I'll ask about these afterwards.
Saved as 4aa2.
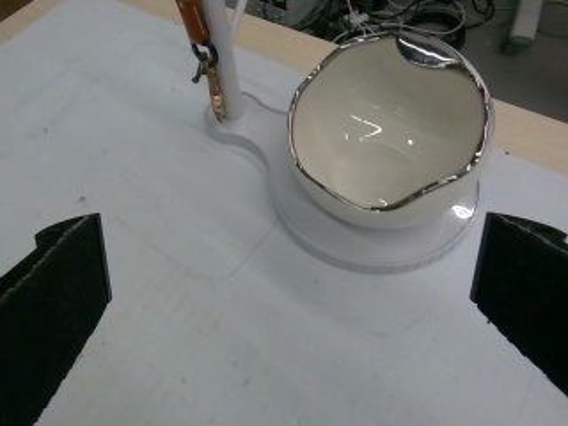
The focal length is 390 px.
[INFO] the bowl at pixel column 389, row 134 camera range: 317mm
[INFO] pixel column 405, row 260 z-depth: 289mm
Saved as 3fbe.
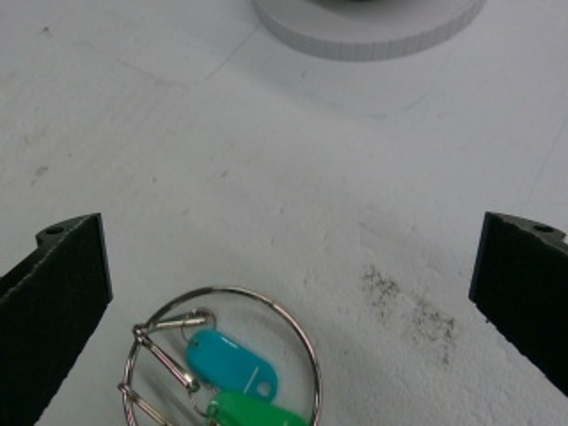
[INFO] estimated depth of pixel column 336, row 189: 220mm
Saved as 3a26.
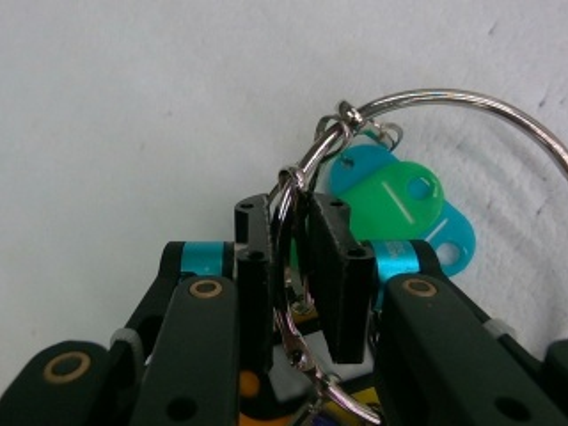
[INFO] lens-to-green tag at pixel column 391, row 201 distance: 115mm
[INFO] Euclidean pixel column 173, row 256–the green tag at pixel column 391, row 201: 65mm
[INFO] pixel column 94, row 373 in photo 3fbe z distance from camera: 188mm
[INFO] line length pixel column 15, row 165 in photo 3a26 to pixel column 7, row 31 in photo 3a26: 56mm
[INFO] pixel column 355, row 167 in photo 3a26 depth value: 116mm
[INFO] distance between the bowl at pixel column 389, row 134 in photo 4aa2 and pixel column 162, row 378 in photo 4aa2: 252mm
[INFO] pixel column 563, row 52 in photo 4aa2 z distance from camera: 1348mm
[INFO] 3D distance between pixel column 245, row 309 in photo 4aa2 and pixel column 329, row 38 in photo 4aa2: 1351mm
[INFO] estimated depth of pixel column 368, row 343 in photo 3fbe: 185mm
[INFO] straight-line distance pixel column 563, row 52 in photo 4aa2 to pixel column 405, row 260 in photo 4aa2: 1455mm
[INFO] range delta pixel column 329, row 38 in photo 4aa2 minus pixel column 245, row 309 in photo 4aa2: 1134mm
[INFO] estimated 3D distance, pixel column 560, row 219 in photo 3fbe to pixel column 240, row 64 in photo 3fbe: 208mm
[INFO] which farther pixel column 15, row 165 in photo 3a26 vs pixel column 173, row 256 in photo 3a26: pixel column 15, row 165 in photo 3a26
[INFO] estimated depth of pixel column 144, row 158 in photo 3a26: 129mm
